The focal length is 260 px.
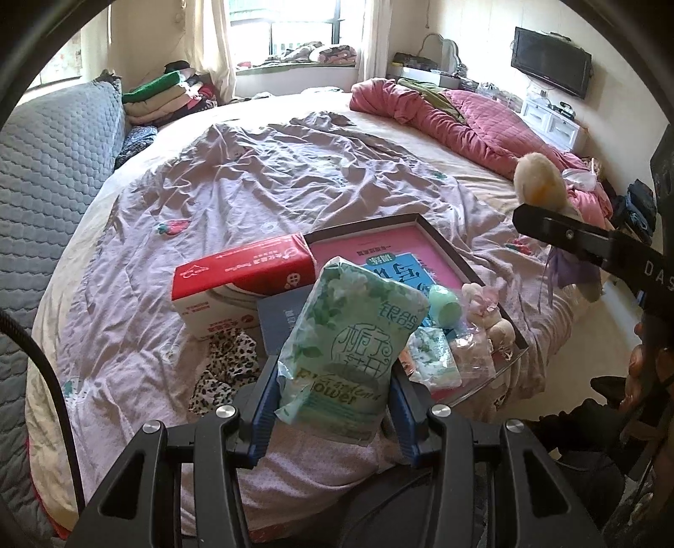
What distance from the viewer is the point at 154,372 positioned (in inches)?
10.48

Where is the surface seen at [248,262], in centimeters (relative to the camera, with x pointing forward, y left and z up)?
(29.0, 10.1, 3.8)

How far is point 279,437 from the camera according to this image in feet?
0.780

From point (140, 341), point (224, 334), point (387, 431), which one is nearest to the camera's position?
point (387, 431)

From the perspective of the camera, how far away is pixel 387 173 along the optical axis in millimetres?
587

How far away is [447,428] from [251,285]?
255 mm

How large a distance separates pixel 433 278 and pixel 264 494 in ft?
1.210

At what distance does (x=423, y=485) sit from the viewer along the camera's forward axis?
207 millimetres

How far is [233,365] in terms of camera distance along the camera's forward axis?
0.247m

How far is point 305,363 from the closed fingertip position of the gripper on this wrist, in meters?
0.032

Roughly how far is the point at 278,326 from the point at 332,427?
0.179m

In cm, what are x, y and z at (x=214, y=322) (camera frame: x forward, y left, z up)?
(29.6, 14.9, -3.5)

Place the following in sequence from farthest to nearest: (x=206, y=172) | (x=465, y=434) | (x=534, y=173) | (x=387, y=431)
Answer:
1. (x=206, y=172)
2. (x=387, y=431)
3. (x=534, y=173)
4. (x=465, y=434)

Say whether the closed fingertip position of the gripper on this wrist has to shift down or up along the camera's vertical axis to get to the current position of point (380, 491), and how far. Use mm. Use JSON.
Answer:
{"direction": "down", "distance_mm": 171}

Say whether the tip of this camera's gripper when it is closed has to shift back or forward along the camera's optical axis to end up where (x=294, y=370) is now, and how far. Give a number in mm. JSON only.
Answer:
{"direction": "back", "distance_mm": 28}

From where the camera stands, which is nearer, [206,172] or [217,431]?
[217,431]

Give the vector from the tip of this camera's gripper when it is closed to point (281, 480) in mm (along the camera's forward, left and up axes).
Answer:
(81, 54, -155)

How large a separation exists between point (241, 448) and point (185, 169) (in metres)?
0.723

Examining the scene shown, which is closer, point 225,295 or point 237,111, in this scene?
point 225,295

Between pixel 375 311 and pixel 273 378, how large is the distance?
0.163 feet

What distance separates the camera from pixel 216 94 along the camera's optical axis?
66.19 inches

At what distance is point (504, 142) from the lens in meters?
0.644

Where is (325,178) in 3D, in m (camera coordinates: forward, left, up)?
(0.566, 0.021, 0.275)

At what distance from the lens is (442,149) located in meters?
0.785

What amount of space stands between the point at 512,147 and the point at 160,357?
110.4 centimetres

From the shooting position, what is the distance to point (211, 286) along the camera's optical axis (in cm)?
26.7

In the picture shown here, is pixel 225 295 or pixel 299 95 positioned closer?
pixel 225 295
